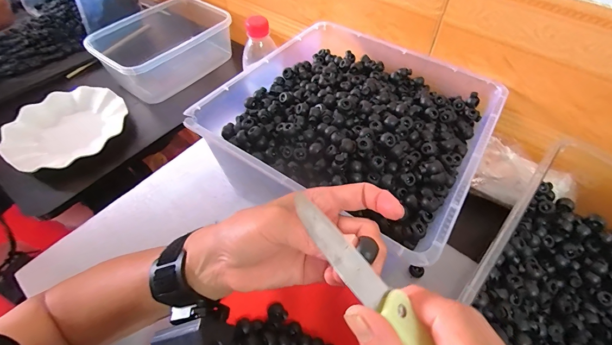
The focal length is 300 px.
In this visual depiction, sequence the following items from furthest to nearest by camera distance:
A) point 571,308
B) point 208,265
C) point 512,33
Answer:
point 512,33, point 571,308, point 208,265

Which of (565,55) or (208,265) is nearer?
(208,265)

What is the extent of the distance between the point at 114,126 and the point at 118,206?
169 millimetres

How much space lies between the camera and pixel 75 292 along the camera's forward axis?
0.956 ft

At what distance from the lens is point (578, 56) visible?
32.6 cm

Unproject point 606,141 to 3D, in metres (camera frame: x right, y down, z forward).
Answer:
(0.371, -0.038, 0.361)

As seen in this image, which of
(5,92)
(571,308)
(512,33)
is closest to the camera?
(571,308)

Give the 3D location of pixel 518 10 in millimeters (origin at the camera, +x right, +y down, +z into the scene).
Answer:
(243, -186, 334)

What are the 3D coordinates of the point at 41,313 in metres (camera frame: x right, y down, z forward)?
(-0.230, 0.122, 0.278)

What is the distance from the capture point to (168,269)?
0.246 m

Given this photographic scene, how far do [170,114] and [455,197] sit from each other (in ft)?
1.605

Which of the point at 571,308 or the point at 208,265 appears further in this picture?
the point at 571,308

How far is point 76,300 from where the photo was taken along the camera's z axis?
0.934ft

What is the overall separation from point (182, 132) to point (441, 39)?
0.448 meters

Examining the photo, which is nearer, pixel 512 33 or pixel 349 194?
pixel 349 194

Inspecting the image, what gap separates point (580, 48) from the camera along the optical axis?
0.320 meters

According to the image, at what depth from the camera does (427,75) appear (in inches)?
17.28

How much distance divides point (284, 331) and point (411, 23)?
1.410 ft

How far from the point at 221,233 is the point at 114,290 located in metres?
0.128

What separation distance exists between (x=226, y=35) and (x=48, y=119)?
0.345 metres

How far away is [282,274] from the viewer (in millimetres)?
228

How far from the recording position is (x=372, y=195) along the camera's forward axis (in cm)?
22.7

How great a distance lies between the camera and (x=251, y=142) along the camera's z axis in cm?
37.4
